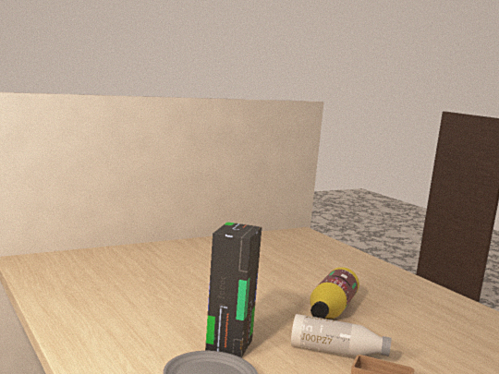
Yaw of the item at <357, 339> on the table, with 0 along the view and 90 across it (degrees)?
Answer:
78
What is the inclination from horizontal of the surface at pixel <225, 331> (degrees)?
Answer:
90
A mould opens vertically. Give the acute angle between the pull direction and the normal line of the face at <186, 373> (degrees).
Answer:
0
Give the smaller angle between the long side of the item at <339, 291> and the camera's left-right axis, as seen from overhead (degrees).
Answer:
67
